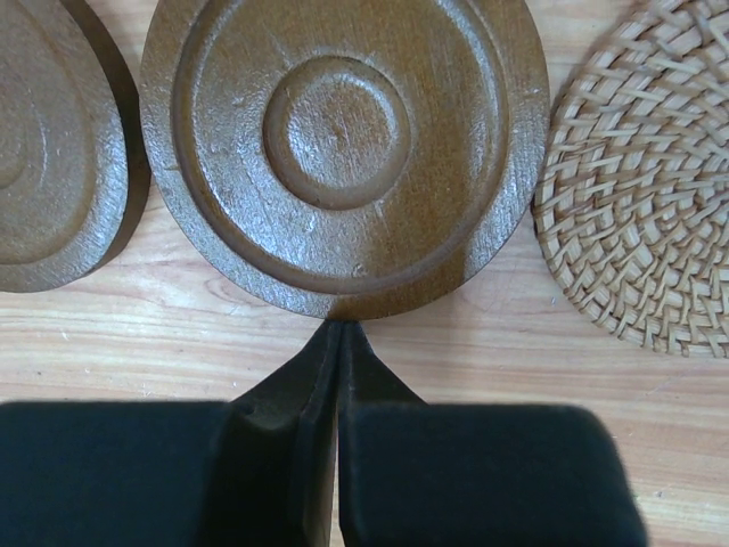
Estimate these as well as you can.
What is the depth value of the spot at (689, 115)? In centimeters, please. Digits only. 10.7
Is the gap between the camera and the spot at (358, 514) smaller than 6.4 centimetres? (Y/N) Y.
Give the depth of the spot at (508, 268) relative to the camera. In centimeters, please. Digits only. 13.5
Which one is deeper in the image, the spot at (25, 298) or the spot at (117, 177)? spot at (25, 298)
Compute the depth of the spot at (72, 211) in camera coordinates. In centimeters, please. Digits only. 13.8
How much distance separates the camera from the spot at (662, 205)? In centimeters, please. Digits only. 11.7
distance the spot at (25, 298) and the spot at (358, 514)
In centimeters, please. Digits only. 18.8
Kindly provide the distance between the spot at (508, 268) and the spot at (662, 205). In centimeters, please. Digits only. 4.3
